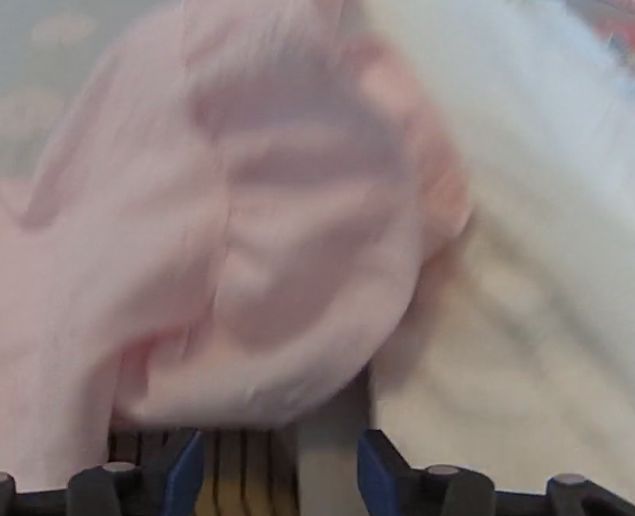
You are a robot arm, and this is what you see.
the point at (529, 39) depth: 25cm
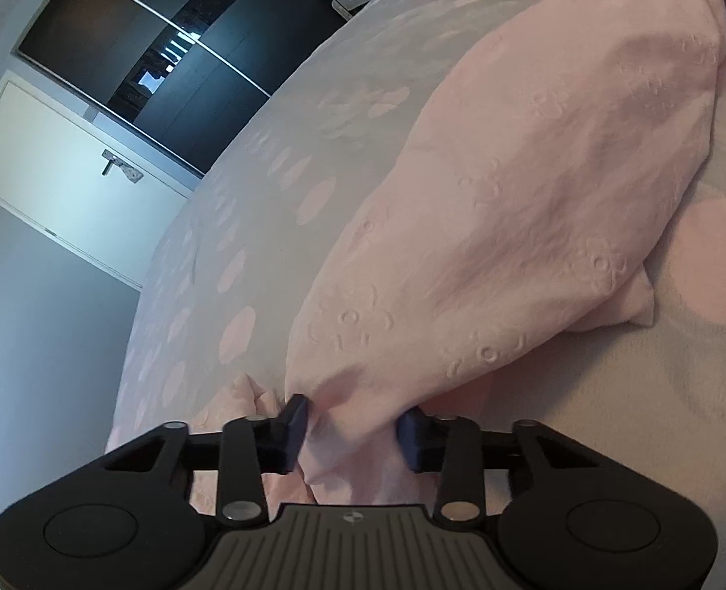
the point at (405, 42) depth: 60cm
